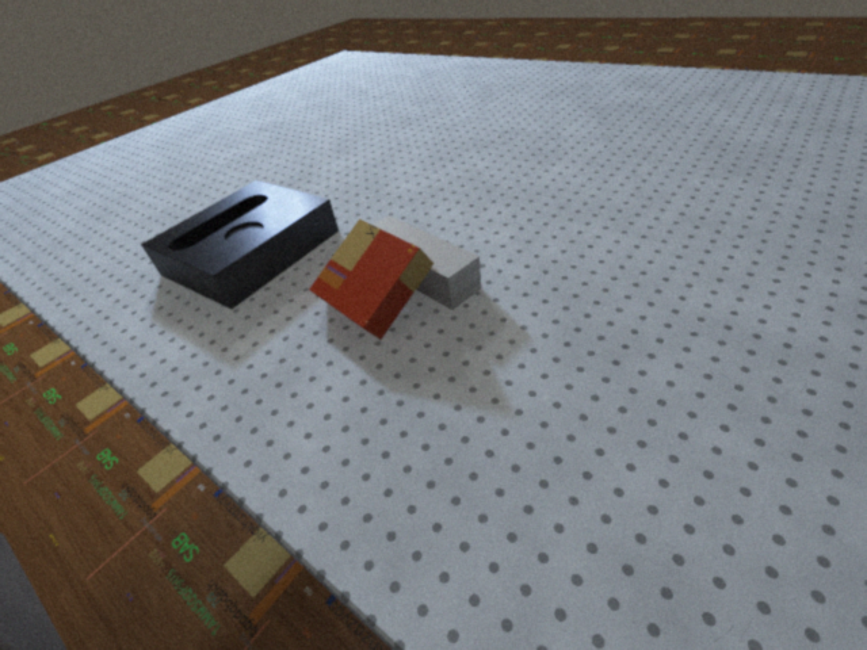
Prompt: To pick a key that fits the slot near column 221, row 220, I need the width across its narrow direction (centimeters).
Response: Approx. 3.4 cm.

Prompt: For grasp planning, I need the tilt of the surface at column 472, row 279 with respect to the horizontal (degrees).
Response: Approx. 90 degrees.

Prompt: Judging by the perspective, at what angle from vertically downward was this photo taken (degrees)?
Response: Approx. 48 degrees.

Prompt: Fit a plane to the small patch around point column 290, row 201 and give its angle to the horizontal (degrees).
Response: Approx. 0 degrees.

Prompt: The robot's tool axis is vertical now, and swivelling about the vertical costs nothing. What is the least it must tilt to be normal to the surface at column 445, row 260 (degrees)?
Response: Approx. 0 degrees.

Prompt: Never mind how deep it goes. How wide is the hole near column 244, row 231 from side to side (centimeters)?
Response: Approx. 4.1 cm.

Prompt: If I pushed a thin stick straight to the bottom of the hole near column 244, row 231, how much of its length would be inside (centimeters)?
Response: Approx. 0.4 cm.

